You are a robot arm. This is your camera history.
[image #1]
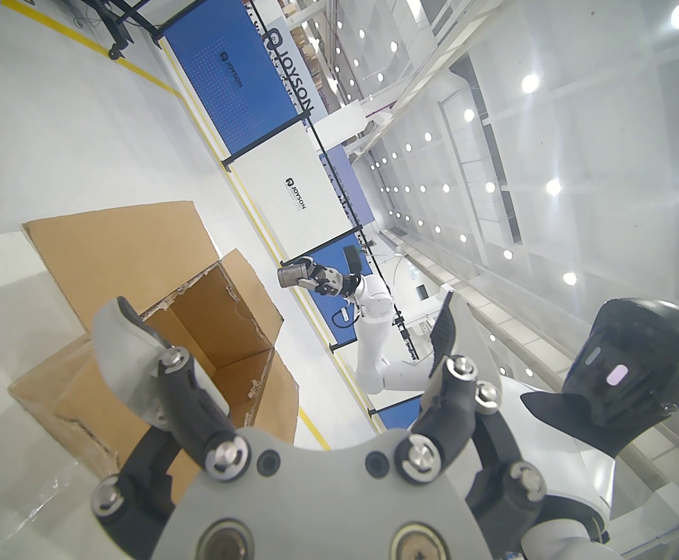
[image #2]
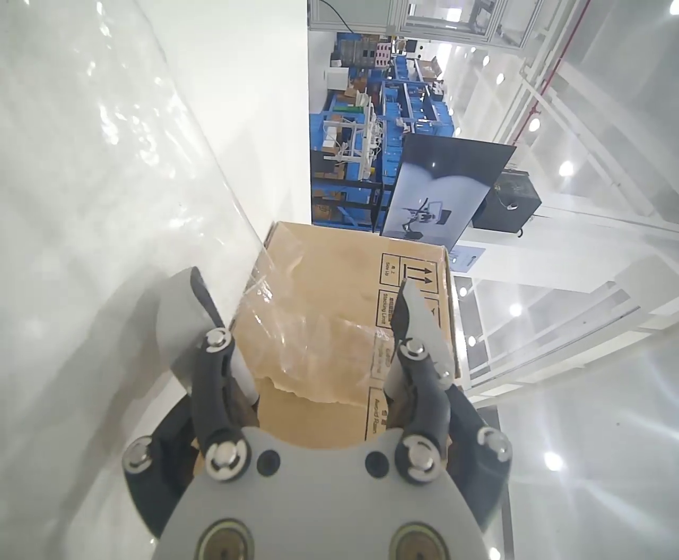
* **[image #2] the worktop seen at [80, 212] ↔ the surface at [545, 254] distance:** 15 ft
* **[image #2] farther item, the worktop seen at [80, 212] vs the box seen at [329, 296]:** The box
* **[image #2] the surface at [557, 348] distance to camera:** 13 ft
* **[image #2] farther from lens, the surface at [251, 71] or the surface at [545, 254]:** The surface at [545, 254]
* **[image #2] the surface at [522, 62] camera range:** 13 ft
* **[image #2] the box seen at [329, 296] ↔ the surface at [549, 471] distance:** 19 ft
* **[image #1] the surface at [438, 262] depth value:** 27 ft
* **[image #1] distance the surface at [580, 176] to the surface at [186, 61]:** 19 ft
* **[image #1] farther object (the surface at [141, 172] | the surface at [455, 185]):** The surface at [455, 185]
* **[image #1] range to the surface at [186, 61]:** 8 ft
